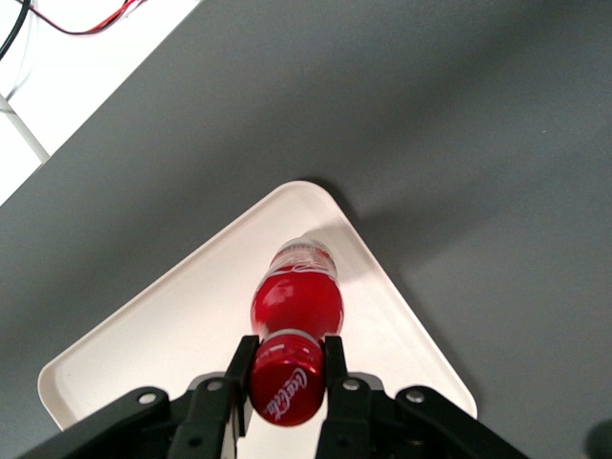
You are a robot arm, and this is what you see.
bottle pixel ... column 295, row 306
depth of the spot at column 205, row 45 (cm) ... 31.0
